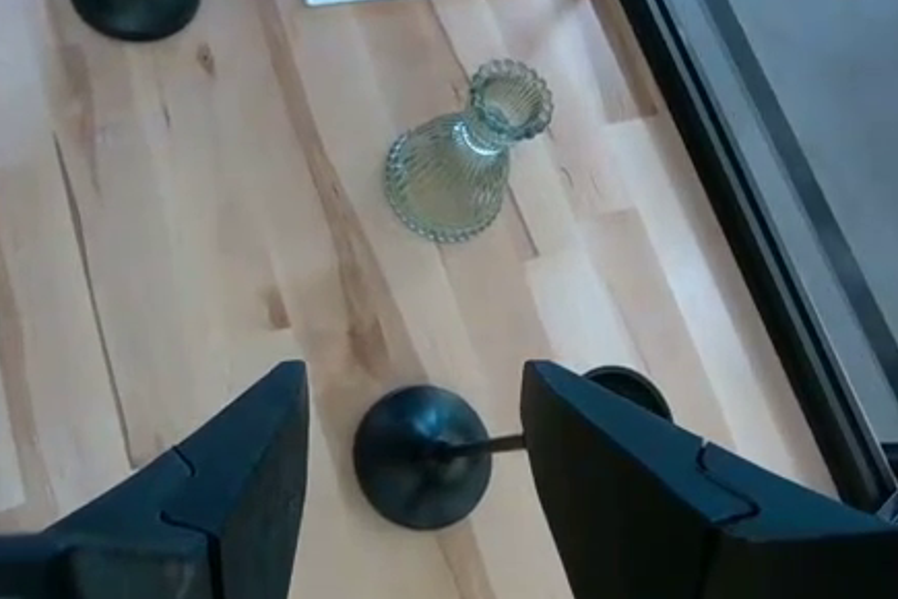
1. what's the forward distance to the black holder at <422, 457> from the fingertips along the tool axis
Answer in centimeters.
16.7 centimeters
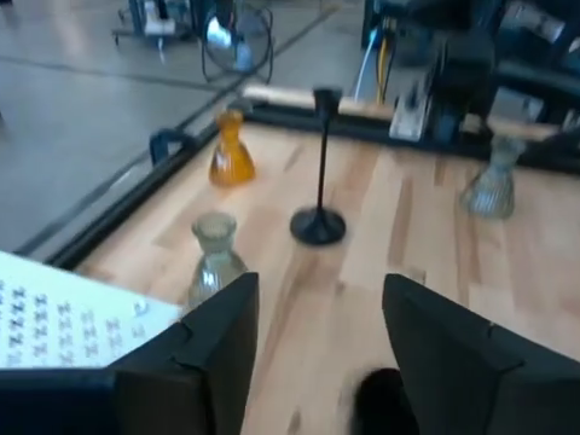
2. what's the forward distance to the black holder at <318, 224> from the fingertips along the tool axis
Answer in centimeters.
34.0 centimeters
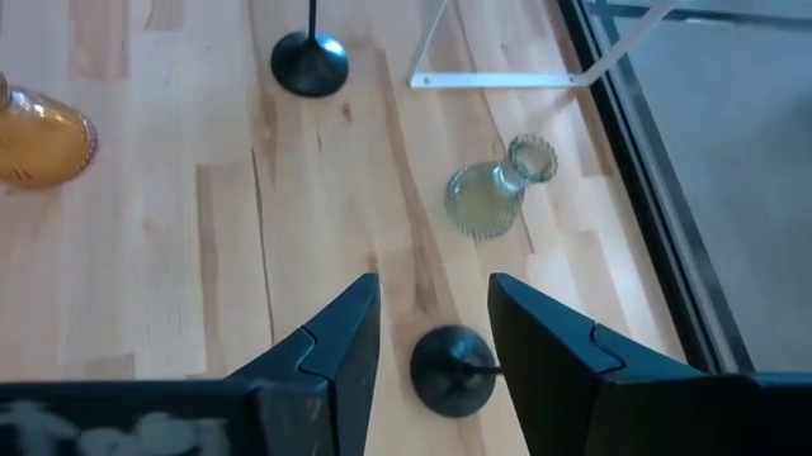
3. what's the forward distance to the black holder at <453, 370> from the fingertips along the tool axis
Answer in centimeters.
15.3 centimeters
